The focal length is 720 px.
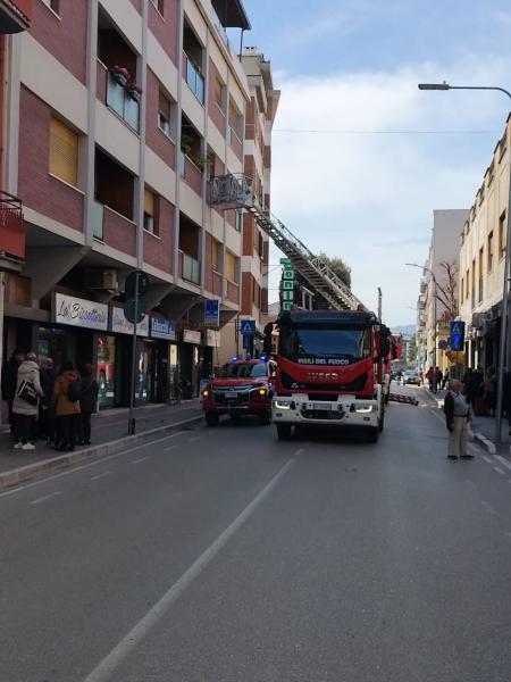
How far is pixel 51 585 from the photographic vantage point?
5461 millimetres

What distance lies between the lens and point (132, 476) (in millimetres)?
10961

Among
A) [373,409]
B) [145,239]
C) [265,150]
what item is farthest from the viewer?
[265,150]

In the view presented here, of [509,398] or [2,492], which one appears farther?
[509,398]

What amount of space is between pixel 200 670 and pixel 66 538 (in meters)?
3.46

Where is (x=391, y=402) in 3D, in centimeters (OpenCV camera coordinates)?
(688, 314, 3644)

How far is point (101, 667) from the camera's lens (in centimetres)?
394

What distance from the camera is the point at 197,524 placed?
7582mm

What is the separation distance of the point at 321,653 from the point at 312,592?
1.13 metres

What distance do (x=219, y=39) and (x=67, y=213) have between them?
1795cm

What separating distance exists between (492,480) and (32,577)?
25.4ft

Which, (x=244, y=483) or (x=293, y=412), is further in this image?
(x=293, y=412)

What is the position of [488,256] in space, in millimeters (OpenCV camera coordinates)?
(10555, -3826, 32500)

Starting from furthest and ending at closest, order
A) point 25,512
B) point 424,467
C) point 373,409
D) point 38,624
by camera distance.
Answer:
point 373,409, point 424,467, point 25,512, point 38,624

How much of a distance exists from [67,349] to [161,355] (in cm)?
815

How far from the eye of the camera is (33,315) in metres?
16.7

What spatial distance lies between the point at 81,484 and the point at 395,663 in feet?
22.9

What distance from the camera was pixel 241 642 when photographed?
169 inches

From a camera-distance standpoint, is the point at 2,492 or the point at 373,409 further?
the point at 373,409

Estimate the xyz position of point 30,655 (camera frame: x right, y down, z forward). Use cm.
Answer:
(-129, 180, 411)

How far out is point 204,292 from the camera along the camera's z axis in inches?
1182

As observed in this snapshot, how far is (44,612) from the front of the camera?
485 cm

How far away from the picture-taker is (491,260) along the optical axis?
3169cm
